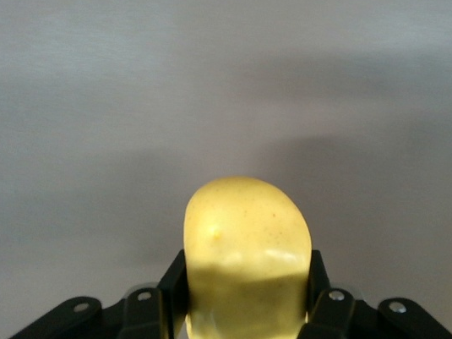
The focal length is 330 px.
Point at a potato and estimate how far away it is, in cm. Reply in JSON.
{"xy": [246, 233], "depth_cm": 13.0}
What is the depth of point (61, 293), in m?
0.264
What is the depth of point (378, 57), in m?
0.239
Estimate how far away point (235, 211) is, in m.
0.134
